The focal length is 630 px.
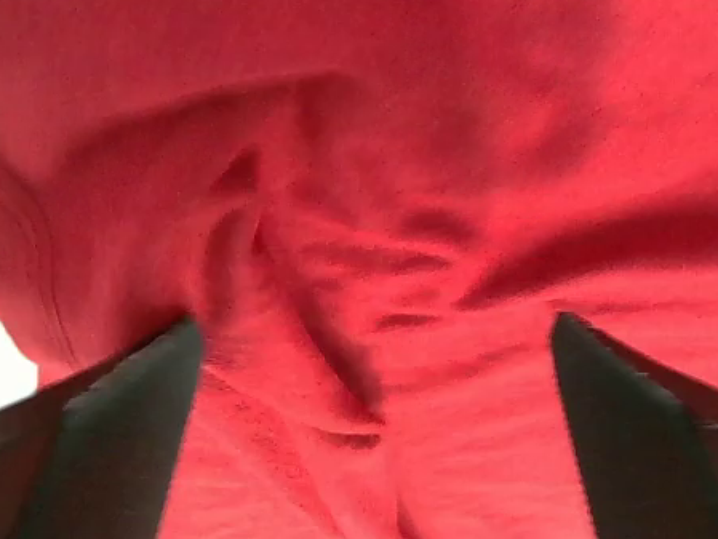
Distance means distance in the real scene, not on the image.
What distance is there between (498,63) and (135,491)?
4.26 inches

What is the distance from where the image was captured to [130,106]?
12.4 centimetres

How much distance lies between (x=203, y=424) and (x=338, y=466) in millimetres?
56

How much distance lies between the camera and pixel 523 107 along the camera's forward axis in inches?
5.38

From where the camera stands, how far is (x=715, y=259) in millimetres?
179

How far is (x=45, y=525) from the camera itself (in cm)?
8.4

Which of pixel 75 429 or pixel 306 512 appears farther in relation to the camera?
pixel 306 512

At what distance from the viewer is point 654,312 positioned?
19.6 centimetres

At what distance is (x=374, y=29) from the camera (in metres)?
0.12

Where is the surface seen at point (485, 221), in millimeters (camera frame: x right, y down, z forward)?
(32, -12, 157)

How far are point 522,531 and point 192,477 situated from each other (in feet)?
0.55

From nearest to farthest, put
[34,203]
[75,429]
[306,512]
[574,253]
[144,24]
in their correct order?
1. [75,429]
2. [144,24]
3. [34,203]
4. [574,253]
5. [306,512]

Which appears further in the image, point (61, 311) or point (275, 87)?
point (61, 311)

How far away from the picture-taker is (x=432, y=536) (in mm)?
285

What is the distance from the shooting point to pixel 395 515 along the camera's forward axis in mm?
264

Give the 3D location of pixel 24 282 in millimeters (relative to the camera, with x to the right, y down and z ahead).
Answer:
(-76, 3, 145)

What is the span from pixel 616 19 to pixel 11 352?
0.554ft

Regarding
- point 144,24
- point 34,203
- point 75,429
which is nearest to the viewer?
point 75,429

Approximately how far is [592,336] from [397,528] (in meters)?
0.18

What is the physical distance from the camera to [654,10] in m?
0.12

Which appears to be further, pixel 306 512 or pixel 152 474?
pixel 306 512

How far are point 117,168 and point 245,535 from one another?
0.589 ft

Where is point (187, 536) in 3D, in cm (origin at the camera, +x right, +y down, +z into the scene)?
(-6.7, 10.5, 25.1)
